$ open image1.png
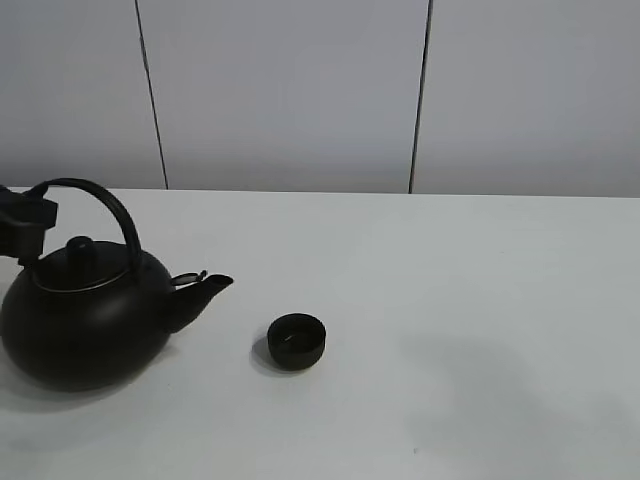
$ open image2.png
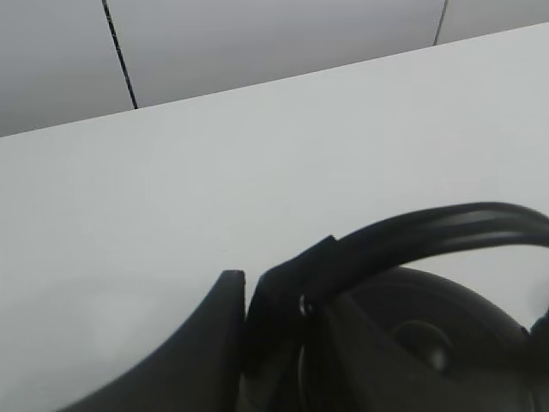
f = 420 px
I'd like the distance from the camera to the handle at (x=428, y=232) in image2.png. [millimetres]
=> 90 mm
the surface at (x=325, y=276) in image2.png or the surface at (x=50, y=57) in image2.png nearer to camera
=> The surface at (x=325, y=276) in image2.png
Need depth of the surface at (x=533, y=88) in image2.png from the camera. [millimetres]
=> 422 mm
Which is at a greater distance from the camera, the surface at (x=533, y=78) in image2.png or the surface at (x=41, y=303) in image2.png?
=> The surface at (x=533, y=78) in image2.png
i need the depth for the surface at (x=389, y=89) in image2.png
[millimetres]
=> 433 mm
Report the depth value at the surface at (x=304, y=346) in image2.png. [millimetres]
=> 101 mm
